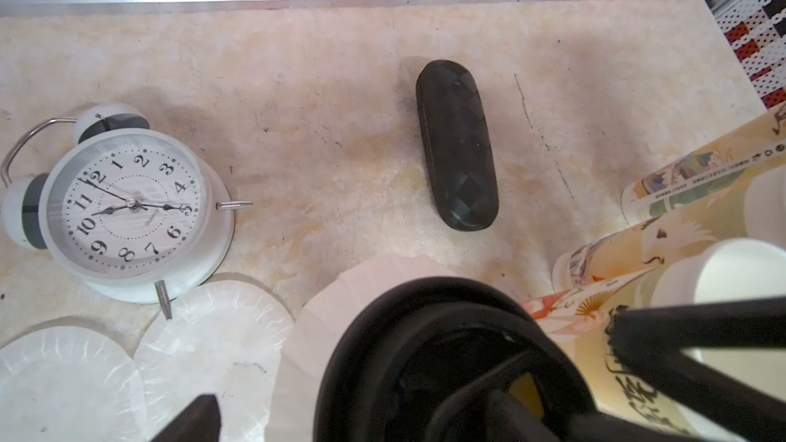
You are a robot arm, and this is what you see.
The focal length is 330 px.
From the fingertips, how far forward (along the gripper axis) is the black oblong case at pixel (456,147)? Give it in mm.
231 mm.

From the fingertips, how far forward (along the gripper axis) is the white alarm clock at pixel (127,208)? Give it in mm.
144 mm.

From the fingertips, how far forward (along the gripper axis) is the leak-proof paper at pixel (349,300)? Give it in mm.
21 mm.

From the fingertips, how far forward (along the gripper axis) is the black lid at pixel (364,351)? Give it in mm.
9 mm.

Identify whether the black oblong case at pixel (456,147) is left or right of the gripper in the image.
Right.

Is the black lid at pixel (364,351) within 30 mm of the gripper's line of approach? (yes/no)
Yes.

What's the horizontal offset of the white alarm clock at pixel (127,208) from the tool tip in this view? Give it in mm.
152 mm to the left.

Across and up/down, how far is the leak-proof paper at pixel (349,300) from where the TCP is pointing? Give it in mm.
0 mm to the left, 20 mm up.

